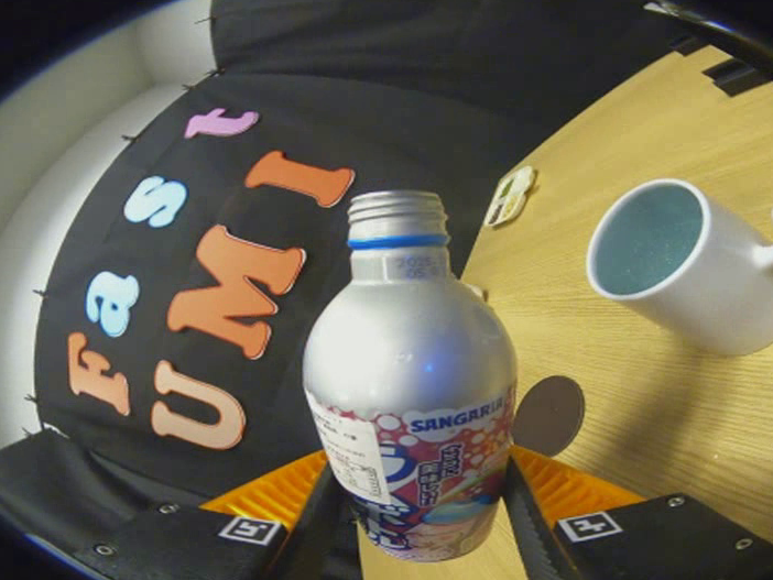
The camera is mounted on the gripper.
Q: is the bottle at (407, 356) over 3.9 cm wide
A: yes
